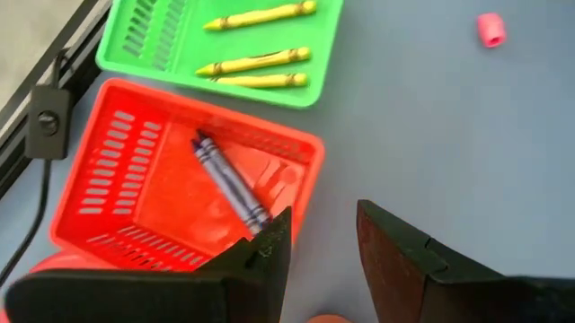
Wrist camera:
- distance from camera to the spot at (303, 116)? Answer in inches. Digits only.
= 8.6
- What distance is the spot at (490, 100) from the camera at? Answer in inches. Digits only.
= 7.6
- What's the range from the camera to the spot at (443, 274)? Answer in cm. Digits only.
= 5.7
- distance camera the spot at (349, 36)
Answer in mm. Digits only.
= 218
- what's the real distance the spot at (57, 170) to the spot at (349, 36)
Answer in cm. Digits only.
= 27.7
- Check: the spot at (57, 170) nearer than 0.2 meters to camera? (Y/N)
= N
